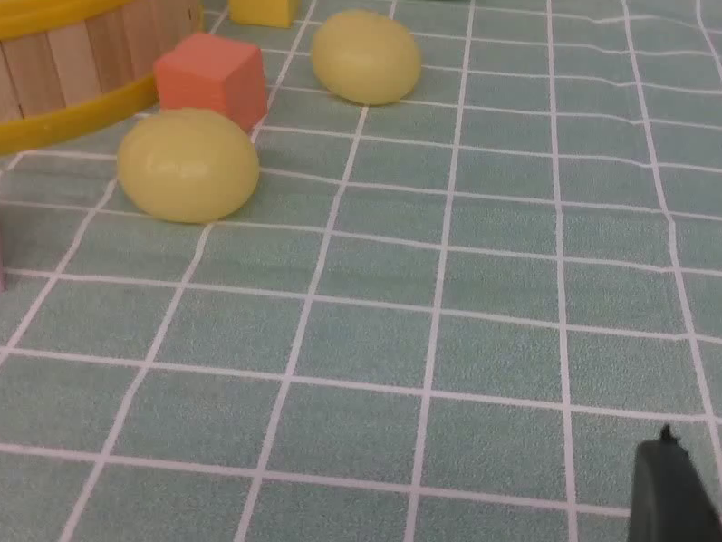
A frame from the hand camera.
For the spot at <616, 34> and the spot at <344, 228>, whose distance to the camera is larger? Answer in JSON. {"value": "spot at <616, 34>"}
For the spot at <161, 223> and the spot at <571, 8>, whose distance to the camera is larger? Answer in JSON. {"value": "spot at <571, 8>"}
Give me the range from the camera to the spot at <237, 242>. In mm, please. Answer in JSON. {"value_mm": 341}
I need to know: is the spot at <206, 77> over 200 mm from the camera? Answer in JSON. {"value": true}
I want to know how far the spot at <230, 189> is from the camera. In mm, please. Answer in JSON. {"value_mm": 339}
